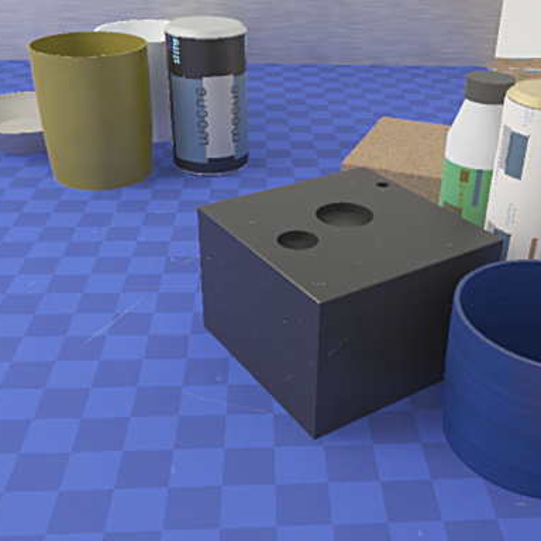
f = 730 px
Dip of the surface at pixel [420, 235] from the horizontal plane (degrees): 0
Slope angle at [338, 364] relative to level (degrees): 90
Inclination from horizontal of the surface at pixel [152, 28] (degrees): 83
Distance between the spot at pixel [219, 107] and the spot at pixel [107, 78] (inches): 3.5
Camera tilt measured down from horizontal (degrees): 30
